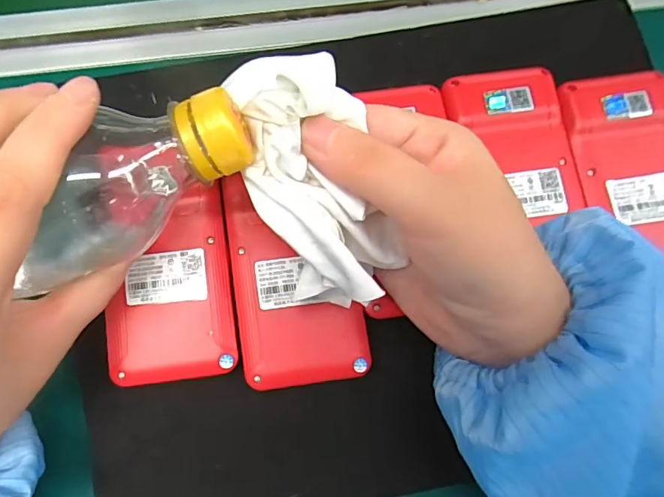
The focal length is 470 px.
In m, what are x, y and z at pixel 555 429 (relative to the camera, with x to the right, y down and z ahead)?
(0.071, 0.059, 0.163)

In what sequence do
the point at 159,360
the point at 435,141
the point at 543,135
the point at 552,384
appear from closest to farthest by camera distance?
1. the point at 552,384
2. the point at 435,141
3. the point at 159,360
4. the point at 543,135

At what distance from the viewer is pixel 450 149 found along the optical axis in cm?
18.2

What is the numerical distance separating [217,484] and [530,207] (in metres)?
0.209

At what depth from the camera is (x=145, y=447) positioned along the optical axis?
0.215m

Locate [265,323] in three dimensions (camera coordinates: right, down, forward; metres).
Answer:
(-0.033, 0.037, 0.223)

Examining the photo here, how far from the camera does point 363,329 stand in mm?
230

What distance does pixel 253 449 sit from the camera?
22.3 centimetres

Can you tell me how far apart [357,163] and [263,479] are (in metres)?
0.158

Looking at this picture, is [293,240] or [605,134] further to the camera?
[605,134]

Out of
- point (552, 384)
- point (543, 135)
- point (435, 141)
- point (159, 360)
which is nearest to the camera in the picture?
point (552, 384)

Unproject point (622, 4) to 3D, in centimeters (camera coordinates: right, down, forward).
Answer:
(17.0, -14.6, 30.6)

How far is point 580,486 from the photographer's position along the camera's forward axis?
0.571 feet

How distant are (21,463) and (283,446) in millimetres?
114

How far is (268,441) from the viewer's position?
22.4cm

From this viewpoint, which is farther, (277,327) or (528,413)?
(277,327)

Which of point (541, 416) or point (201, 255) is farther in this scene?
point (201, 255)

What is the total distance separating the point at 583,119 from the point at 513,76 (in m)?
0.043

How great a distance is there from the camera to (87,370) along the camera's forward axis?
21.6cm

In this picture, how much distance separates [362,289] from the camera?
0.175 meters

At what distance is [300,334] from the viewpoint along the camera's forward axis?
8.83 inches

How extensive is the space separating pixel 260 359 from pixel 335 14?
22.2cm

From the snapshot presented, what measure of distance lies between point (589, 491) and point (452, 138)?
0.133 m
